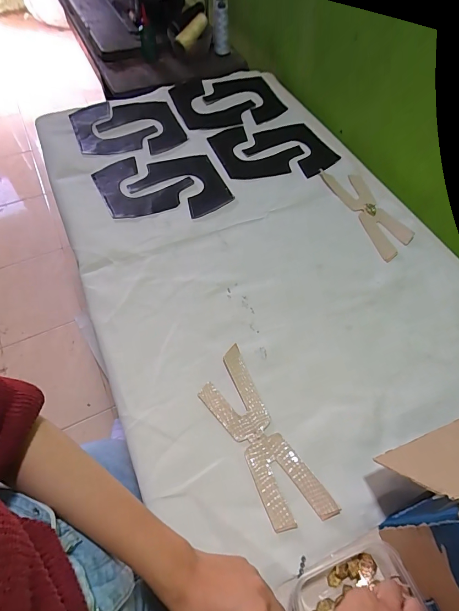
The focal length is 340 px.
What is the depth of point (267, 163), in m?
0.738
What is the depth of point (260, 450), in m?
0.435
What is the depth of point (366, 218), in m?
0.641
